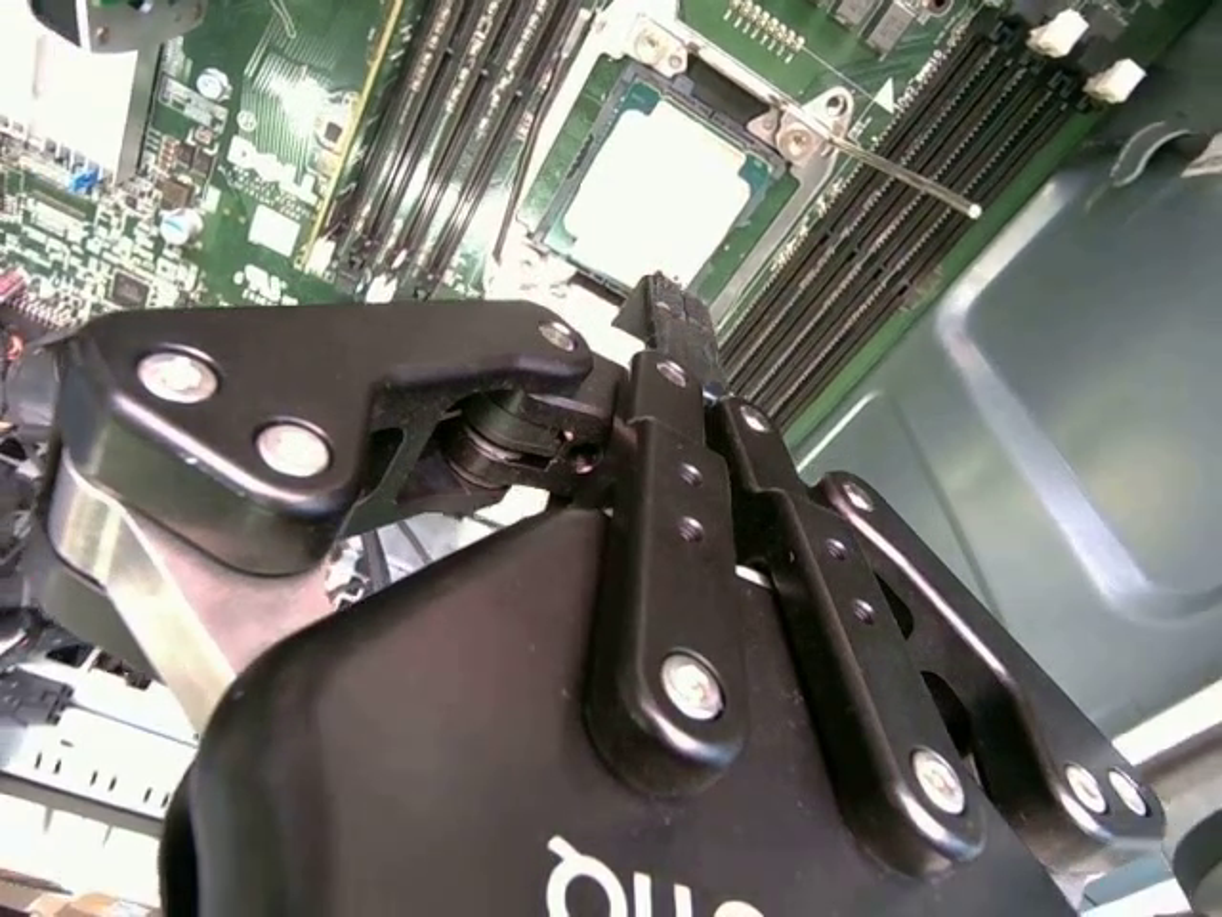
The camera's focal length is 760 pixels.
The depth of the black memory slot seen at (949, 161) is 8.3 inches.
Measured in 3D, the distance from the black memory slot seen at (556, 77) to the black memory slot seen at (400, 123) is 1.8 inches.
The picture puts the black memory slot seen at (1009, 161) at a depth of 8.3 inches.
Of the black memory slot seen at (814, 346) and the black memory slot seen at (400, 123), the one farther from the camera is the black memory slot seen at (814, 346).
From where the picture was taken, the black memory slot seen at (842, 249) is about 9.0 inches away.
